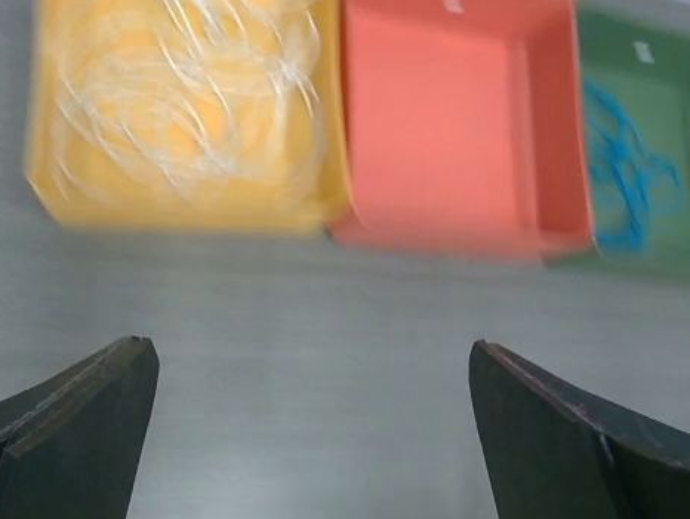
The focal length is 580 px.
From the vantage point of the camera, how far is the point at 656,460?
0.239ft

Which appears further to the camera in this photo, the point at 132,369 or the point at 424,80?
the point at 424,80

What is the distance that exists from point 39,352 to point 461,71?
37.6 centimetres

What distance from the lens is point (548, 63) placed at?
0.477m

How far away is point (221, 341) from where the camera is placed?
14.66 inches

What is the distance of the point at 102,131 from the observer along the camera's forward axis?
0.373m

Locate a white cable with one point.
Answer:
(191, 68)

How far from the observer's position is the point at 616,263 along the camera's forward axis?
0.437m

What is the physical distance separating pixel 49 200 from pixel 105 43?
5.44 inches

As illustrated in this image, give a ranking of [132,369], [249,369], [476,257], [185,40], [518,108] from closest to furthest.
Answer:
1. [132,369]
2. [249,369]
3. [185,40]
4. [476,257]
5. [518,108]

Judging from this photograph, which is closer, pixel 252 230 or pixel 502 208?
pixel 252 230

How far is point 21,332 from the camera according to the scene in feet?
1.099

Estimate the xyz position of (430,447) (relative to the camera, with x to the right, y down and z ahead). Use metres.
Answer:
(0.059, 0.131, 0.402)

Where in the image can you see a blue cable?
(619, 166)

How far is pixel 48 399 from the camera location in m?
0.097

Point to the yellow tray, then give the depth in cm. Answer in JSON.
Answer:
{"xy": [182, 208], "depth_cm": 33.2}

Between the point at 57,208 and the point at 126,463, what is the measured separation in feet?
0.784

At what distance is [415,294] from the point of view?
1.396 ft

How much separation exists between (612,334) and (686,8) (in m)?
0.355

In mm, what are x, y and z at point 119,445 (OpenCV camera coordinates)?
(-48, 39, 119)
